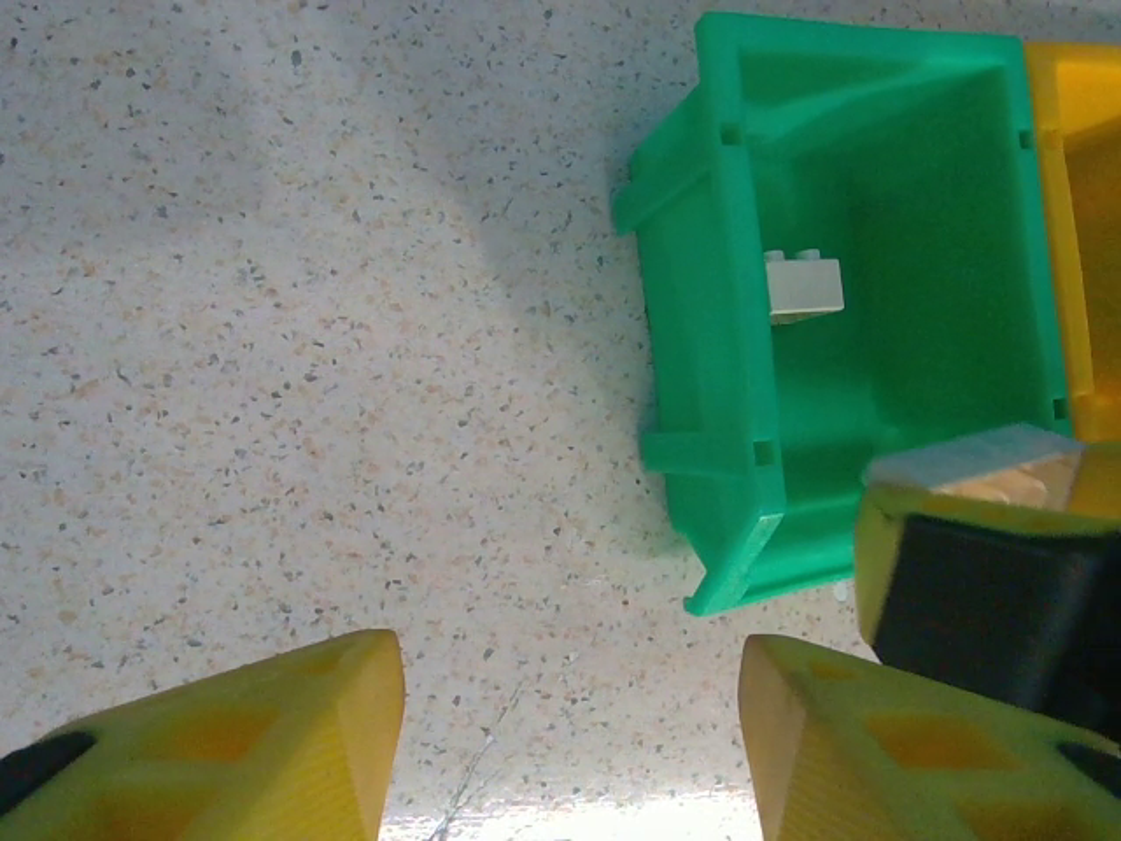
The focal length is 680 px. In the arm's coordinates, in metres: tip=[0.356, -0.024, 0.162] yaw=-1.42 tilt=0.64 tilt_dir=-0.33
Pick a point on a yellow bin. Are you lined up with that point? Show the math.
Yellow bin: pixel (1076, 77)
Where the gripper would land if lowered vertically: (430, 553)
Error right in the image ≈ 0.207 m
Error up in the image ≈ 0.166 m
Image right, in the arm's axes = (cos(yaw), sin(yaw)) = (cos(-1.42), sin(-1.42)) = (0.150, -0.989)
Image up, in the arm's axes = (-sin(yaw), cos(yaw)) = (0.989, 0.150)
Move = error right · image right + error up · image up = 0.207 · (0.150, -0.989) + 0.166 · (0.989, 0.150) = (0.195, -0.180) m
New position = tip + move = (0.356, -0.024) + (0.195, -0.180) = (0.551, -0.204) m
Distance to move = √(0.195² + (-0.180)²) = 0.265 m
Lined up (within 0.02 m)? 0.265 ≥ 0.02, so no
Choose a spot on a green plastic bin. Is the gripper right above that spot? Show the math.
Green plastic bin: pixel (873, 148)
Where the gripper would land if lowered vertically: (430, 553)
Error right in the image ≈ 0.164 m
Error up in the image ≈ 0.156 m
Image right, in the arm's axes = (cos(yaw), sin(yaw)) = (cos(-1.42), sin(-1.42)) = (0.150, -0.989)
Image up, in the arm's axes = (-sin(yaw), cos(yaw)) = (0.989, 0.150)
Move = error right · image right + error up · image up = 0.164 · (0.150, -0.989) + 0.156 · (0.989, 0.150) = (0.179, -0.139) m
New position = tip + move = (0.356, -0.024) + (0.179, -0.139) = (0.535, -0.163) m
Distance to move = √(0.179² + (-0.139)²) = 0.227 m
Lined up (within 0.02 m)? 0.227 ≥ 0.02, so no
